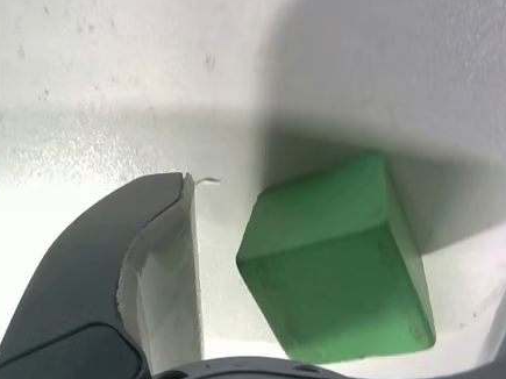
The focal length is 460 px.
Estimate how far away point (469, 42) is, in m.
0.111
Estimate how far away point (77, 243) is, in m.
0.091
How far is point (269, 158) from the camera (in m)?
0.144
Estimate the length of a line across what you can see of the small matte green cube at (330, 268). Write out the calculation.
Physical size ≈ 5.5 cm
Edge pixels: (300, 177), (361, 358)
Apparent size = √((361 - 300)² + (358 - 177)²) = 191 px
